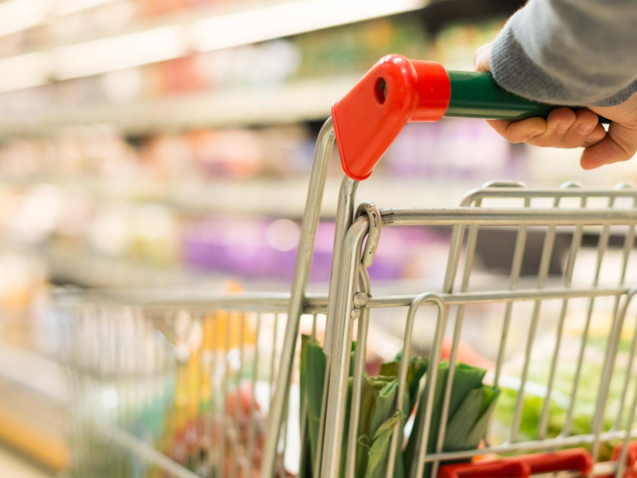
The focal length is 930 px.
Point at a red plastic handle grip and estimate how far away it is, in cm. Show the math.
Location: (386, 109)
Edges: (339, 154), (438, 63)
Apparent span = sqrt((438 - 339)^2 + (154 - 63)^2) = 134 px
True span ≈ 9.2 cm
Depth = focal length * true span / apparent span = 930 * 9.2 / 134 = 63.9 cm
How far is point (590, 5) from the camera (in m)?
0.572
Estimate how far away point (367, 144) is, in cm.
65.0
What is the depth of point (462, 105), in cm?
65.1
